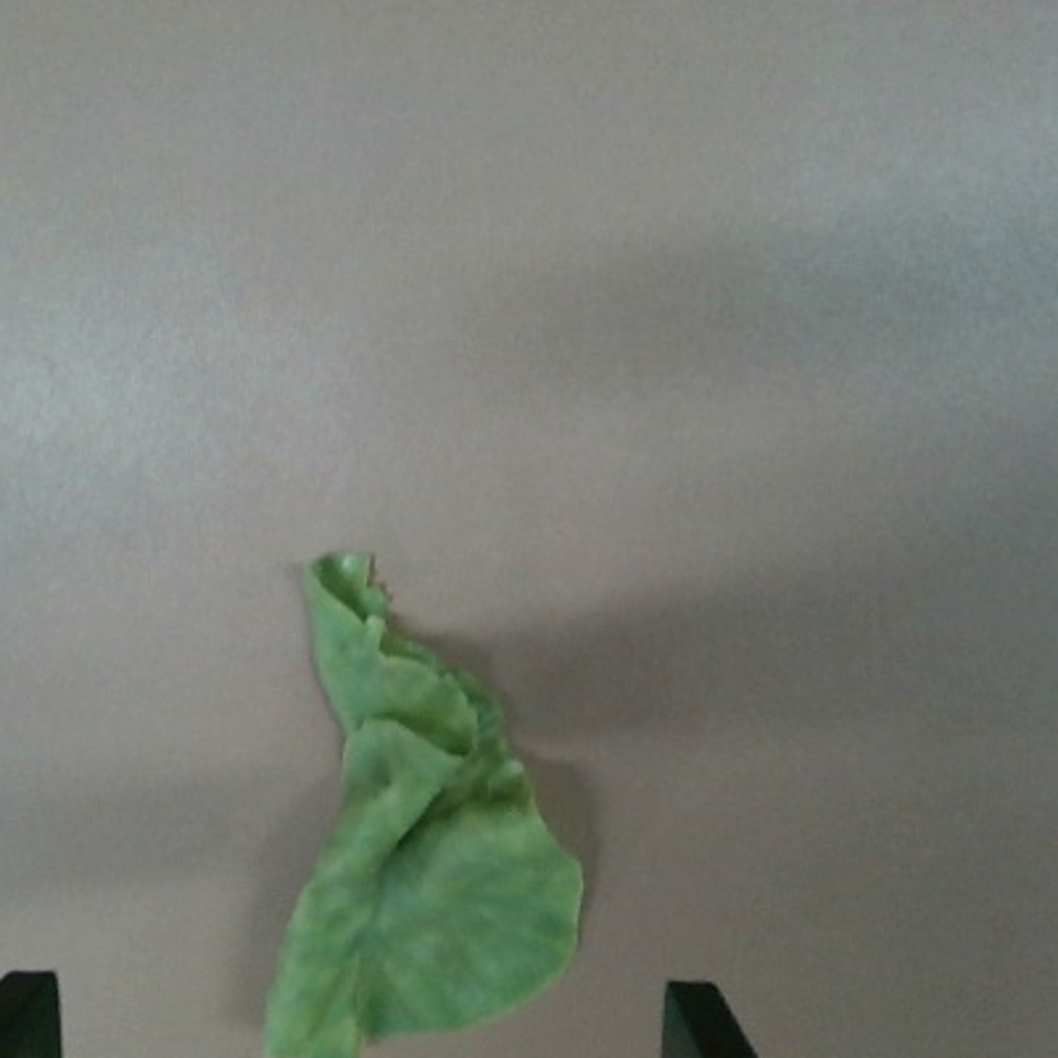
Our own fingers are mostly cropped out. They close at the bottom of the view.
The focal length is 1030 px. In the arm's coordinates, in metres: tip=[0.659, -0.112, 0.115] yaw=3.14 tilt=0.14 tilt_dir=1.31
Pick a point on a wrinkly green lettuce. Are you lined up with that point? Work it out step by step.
Wrinkly green lettuce: at (434, 916)
Going straight down, the gripper lands at: (401, 801)
Offset right in the picture ≈ 0.007 m
Offset up in the picture ≈ -0.038 m
Picture right, in the arm's axes = (cos(yaw), sin(yaw)) = (cos(3.14), sin(3.14)) = (-1.000, 0.002)
Picture up, in the arm's axes = (-sin(yaw), cos(yaw)) = (-0.002, -1.000)
Move = offset right × picture right + offset up × picture up = 0.007 × (-1.000, 0.002) + (-0.038) × (-0.002, -1.000) = (-0.007, 0.038) m
Target = tip + move = (0.659, -0.112) + (-0.007, 0.038) = (0.652, -0.074) m
Distance to move = √((-0.007)² + 0.038²) = 0.039 m
Lined up (within 0.02 m)? 0.039 ≥ 0.02, so no
